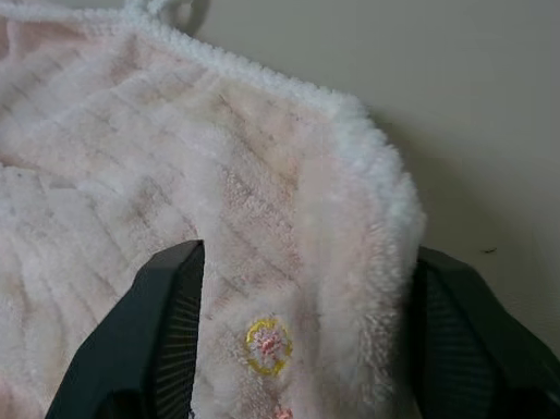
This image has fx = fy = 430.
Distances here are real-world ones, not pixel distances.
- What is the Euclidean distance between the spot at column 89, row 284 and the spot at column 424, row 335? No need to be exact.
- 12cm
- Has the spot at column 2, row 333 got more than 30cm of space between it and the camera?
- Nope
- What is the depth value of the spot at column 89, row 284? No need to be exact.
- 15cm
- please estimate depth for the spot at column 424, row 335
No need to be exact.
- 8cm
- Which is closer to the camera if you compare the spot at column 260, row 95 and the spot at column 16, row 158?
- The spot at column 260, row 95
